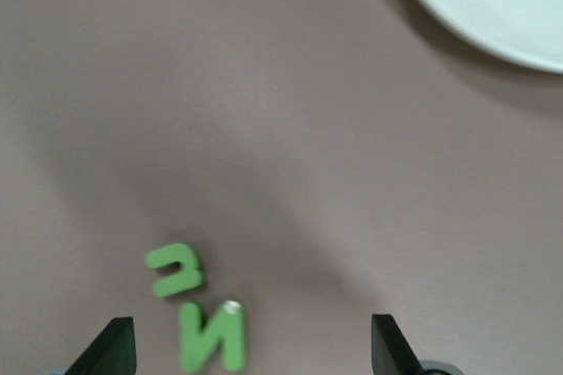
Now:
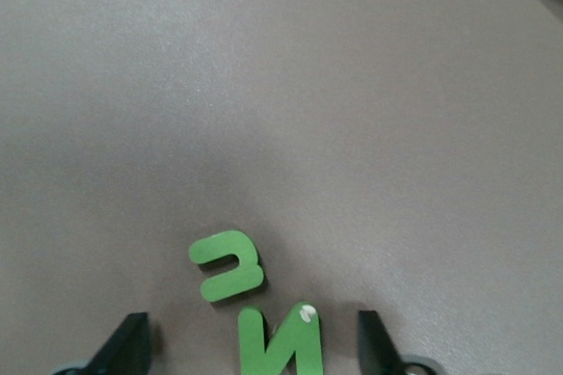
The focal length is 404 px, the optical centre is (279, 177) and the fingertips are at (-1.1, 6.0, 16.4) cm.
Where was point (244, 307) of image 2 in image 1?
[185, 301]
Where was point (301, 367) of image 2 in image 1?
[227, 348]
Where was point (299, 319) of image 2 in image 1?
[226, 312]
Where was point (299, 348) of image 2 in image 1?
[226, 334]
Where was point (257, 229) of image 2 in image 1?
[199, 241]
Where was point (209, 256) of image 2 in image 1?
[160, 262]
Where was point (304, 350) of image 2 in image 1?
[230, 335]
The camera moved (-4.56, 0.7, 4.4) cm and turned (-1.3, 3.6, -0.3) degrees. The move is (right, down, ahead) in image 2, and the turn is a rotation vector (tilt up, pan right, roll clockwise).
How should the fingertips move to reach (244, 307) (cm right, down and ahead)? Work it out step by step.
Match in image 1: (185, 301)
Lens distortion: small
With the camera's turn undone = (185, 301) rotated by (1.3, -3.6, 0.3) degrees = (158, 292)
Shift in x = 158 − 244 = -86 px
Pixels from centre = 158 − 279 = -121 px
Depth = (focal length × move right − pixels from centre × move ahead) ÷ shift = (404 × (-4.56) − (-121) × 4.4) ÷ (-86) = (-1842.24 − (-532.4)) ÷ (-86) = -1309.84 ÷ (-86) = 15.2 cm
Right of the camera = (x − centre x) × depth ÷ focal length = (244 − 279) × 15.2 ÷ 404 = -1.3 cm
Down from the camera = (y − centre y) × depth ÷ focal length = (307 − 177) × 15.2 ÷ 404 = 4.9 cm
Offset = (right, down, depth) − fingertips = (-1.3, 4.9, 15.2) − (-1.1, 6.0, 16.4) = (-0.2, -1.1, -1.2) cm
Between the fingers? maybe
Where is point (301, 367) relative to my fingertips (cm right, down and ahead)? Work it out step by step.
Match in image 1: (227, 348)
Lens distortion: small
With the camera's turn undone = (227, 348) rotated by (1.3, -3.6, 0.3) degrees = (201, 339)
Shift in x = 201 − 301 = -100 px
Pixels from centre = 201 − 279 = -78 px
Depth = (focal length × move right − pixels from centre × move ahead) ÷ shift = (404 × (-4.56) − (-78) × 4.4) ÷ (-100) = (-1842.24 − (-343.2)) ÷ (-100) = -1499.04 ÷ (-100) = 15.0 cm
Right of the camera = (x − centre x) × depth ÷ focal length = (301 − 279) × 15.0 ÷ 404 = 0.8 cm
Down from the camera = (y − centre y) × depth ÷ focal length = (367 − 177) × 15.0 ÷ 404 = 7.1 cm
Offset = (right, down, depth) − fingertips = (0.8, 7.1, 15.0) − (-1.1, 6.0, 16.4) = (1.9, 1.1, -1.4) cm
Between the fingers? maybe
